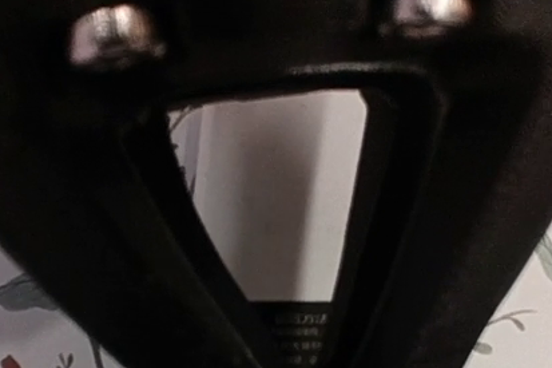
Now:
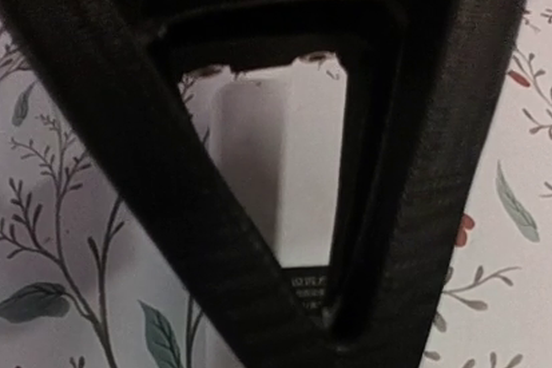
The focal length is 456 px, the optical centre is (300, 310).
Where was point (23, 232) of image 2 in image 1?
hidden
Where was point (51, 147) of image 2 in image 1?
hidden
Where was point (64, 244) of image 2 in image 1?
hidden
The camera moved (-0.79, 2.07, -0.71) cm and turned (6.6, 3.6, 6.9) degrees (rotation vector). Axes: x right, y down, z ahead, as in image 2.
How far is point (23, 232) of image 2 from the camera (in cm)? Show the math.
Match in image 1: hidden, so can't triangulate
Depth by eye ~ 12.7 cm
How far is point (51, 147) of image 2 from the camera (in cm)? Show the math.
Match in image 1: hidden, so can't triangulate
Depth by eye ~ 13.6 cm
